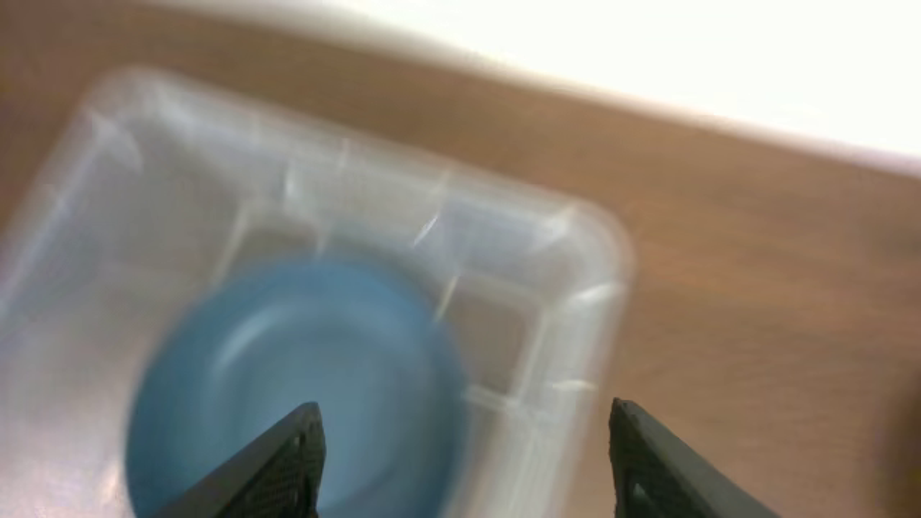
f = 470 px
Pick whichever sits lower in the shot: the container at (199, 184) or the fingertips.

In the shot, the fingertips appear lower than the container at (199, 184).

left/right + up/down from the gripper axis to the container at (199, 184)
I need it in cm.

It's 21.2cm left and 3.2cm down.

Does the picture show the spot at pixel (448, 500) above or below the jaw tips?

In the picture, the spot at pixel (448, 500) is below the jaw tips.

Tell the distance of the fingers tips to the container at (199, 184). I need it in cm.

About 36.6cm from the container at (199, 184).

